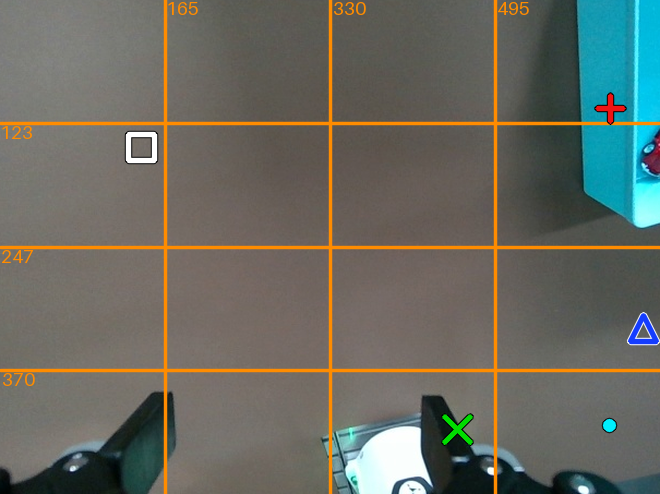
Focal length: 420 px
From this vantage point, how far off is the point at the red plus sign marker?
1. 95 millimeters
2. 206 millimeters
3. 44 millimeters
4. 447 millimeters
4. 447 millimeters
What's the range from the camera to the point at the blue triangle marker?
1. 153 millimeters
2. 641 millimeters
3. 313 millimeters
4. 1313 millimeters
2. 641 millimeters
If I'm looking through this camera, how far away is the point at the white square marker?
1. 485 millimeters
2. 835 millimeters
1. 485 millimeters
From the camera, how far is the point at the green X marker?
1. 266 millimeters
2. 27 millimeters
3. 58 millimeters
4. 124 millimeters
4. 124 millimeters
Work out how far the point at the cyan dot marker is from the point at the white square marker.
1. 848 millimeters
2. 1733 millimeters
1. 848 millimeters
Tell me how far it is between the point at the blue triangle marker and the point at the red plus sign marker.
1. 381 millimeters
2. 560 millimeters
1. 381 millimeters
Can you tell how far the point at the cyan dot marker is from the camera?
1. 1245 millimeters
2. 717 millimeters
2. 717 millimeters
